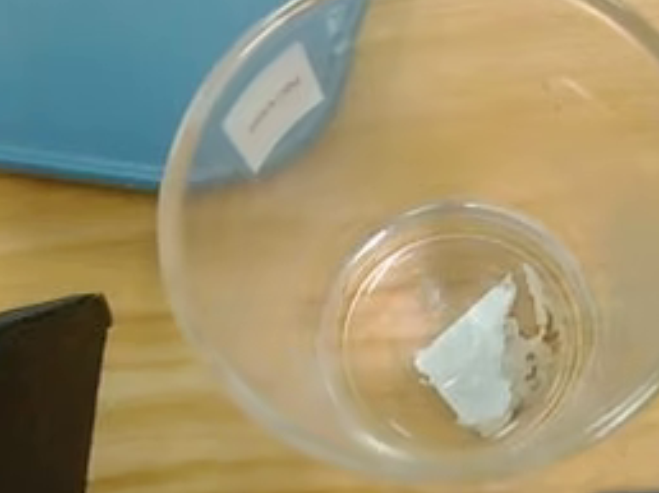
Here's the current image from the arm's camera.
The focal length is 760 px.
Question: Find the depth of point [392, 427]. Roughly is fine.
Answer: 17 cm

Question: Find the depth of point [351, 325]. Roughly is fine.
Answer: 18 cm

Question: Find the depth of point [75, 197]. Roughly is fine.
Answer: 21 cm

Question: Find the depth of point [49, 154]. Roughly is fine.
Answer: 21 cm

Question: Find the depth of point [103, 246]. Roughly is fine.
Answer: 20 cm

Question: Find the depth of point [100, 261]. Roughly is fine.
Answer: 20 cm

